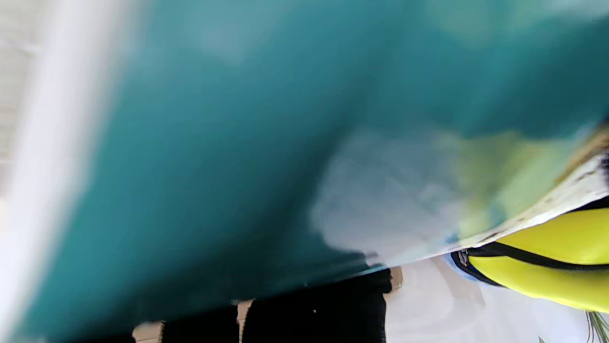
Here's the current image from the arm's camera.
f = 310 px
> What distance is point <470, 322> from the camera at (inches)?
approx. 27.0 in
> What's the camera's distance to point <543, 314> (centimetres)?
approx. 79.6 cm
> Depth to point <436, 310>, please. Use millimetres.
approx. 642 mm
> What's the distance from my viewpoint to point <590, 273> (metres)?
approx. 0.198 m
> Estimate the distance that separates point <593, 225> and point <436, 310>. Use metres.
approx. 0.527 m
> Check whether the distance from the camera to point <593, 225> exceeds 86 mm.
yes
